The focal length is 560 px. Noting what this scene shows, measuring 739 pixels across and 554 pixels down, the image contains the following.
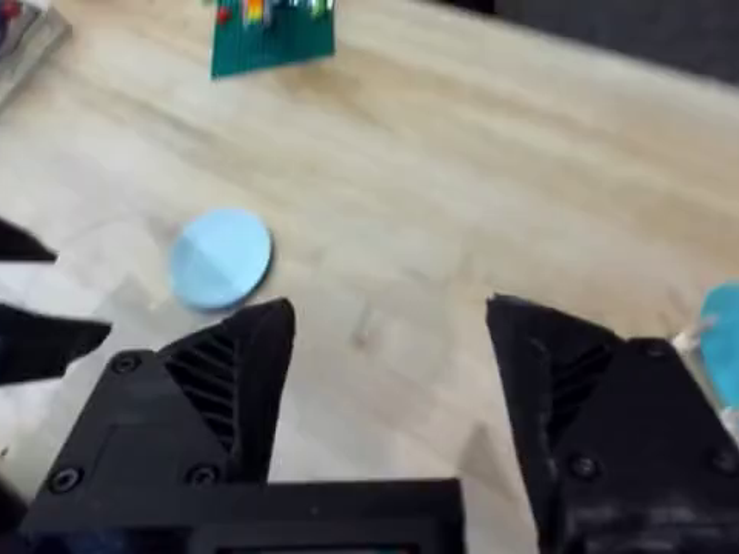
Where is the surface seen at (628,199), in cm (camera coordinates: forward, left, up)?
(52.1, -24.4, 7.3)

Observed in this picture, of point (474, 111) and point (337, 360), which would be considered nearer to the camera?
point (337, 360)

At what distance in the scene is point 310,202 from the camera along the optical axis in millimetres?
605

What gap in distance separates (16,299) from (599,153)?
653 mm

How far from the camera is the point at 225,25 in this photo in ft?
2.421

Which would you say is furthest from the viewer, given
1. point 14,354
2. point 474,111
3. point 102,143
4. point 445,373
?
point 102,143

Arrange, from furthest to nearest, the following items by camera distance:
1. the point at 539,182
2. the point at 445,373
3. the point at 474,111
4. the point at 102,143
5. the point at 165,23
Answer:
1. the point at 165,23
2. the point at 102,143
3. the point at 474,111
4. the point at 539,182
5. the point at 445,373

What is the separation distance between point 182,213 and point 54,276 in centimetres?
16.3

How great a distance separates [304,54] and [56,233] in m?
0.364

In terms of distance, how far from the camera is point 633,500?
0.329 feet

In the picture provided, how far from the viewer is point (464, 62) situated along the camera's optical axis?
62.7 cm

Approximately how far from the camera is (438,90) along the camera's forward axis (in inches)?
24.45

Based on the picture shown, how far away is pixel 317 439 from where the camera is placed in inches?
20.04

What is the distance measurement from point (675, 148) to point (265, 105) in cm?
44.8

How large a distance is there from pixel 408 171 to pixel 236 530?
519 mm

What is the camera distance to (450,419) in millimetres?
486

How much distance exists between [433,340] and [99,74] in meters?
0.590

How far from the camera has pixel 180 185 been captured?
2.153 ft

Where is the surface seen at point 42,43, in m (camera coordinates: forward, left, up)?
(0.794, 0.455, 0.326)

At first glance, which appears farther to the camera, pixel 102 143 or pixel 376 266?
pixel 102 143

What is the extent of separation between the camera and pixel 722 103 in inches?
21.02

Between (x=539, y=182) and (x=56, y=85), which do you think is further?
(x=56, y=85)

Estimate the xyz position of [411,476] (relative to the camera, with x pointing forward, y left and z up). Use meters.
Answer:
(0.478, -0.036, -0.169)
